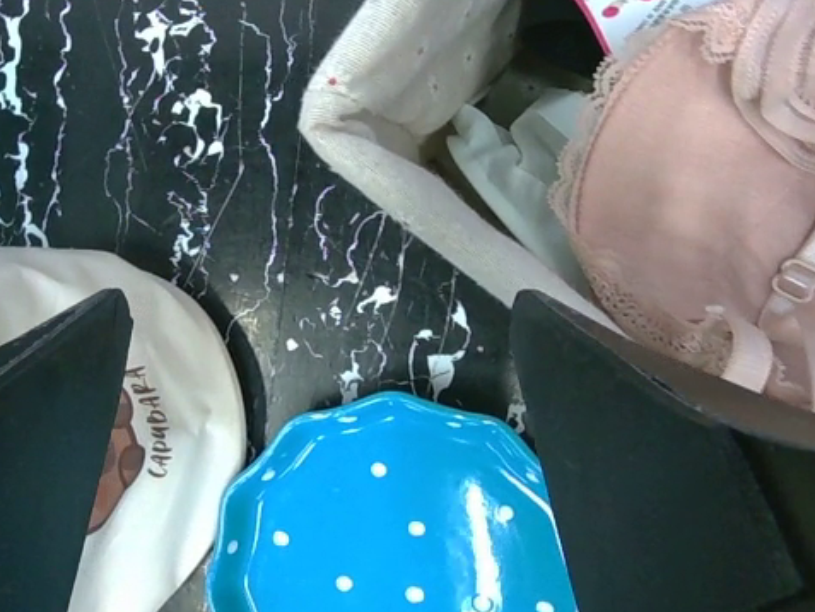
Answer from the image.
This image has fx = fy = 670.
Which way does the pink lacy garment seen at (709, 192) travel if it's shoved inward, toward the photo's middle, left or right?
[A] left [B] right
[A]
If I flick the pink lacy garment seen at (709, 192) sideways toward whichever left-or-right border of the image is farthest, does it go right or left?
[A] left [B] right
[A]
